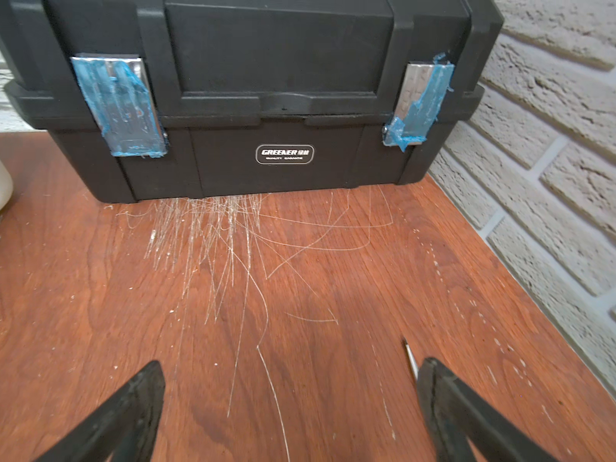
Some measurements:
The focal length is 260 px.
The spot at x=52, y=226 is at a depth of 22.9 centimeters.
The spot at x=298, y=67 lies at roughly 19.9 centimeters from the camera.
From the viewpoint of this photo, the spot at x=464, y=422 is 8.2 centimeters away.
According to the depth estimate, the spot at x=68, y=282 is 20.0 centimeters from the camera.
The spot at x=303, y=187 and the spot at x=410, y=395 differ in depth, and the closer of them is the spot at x=410, y=395.
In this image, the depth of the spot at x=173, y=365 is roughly 17.4 centimeters.
